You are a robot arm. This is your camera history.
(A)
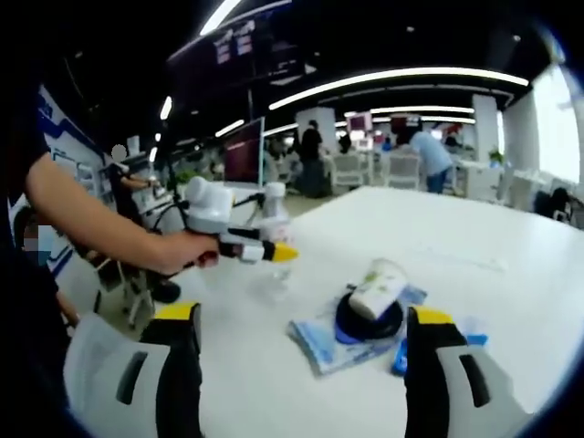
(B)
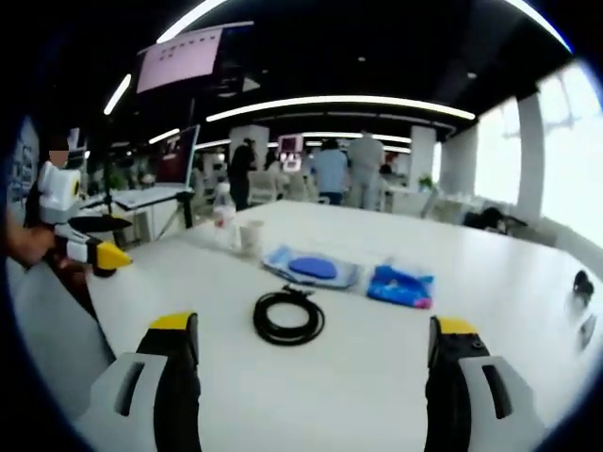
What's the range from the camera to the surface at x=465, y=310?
27.9 cm

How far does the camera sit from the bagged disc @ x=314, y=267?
42.7 cm

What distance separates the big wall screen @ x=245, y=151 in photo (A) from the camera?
65.7 cm

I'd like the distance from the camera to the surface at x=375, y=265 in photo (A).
28.4 cm

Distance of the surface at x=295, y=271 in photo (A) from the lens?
43.6 cm

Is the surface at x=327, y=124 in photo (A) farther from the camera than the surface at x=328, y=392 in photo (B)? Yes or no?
Yes

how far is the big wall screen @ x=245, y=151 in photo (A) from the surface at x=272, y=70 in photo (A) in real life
31.0 cm

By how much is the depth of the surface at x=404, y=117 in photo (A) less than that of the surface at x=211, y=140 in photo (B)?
232.8 cm

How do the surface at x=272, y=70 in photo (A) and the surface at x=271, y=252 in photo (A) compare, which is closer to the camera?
The surface at x=271, y=252 in photo (A)

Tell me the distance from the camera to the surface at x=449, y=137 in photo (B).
439.7 cm

